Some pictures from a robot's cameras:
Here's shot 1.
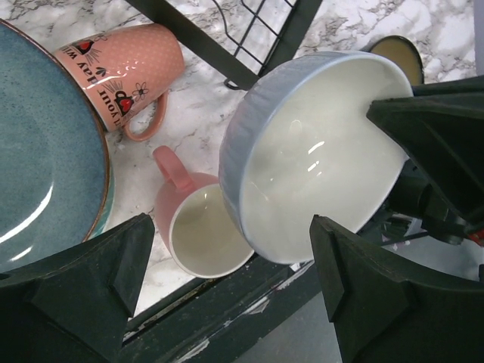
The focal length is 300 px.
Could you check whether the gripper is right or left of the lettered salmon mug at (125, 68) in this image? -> right
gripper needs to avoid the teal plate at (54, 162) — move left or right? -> right
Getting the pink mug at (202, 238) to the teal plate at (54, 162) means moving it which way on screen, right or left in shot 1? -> left
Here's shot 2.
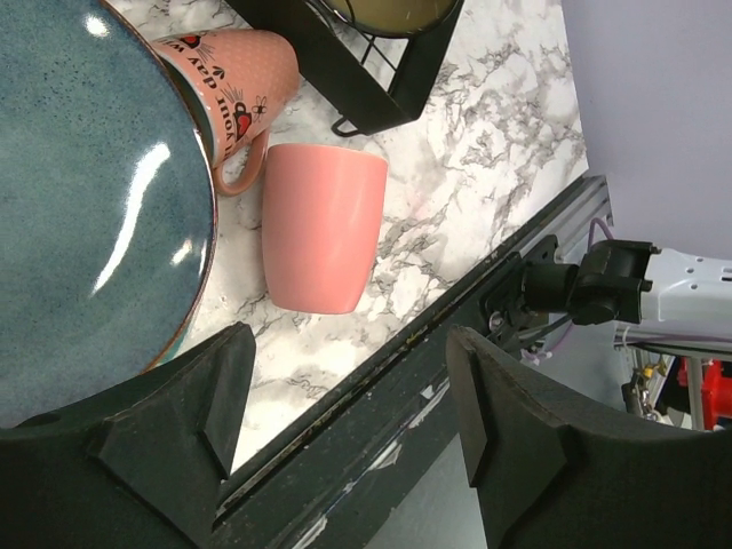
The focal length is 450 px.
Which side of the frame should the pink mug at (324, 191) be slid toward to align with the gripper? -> right
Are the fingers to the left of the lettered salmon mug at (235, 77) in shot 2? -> no
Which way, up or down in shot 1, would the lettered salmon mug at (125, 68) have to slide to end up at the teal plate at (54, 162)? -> down
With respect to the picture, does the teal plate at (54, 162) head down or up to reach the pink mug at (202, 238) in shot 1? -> down
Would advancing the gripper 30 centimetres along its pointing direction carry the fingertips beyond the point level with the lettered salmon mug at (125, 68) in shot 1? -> yes
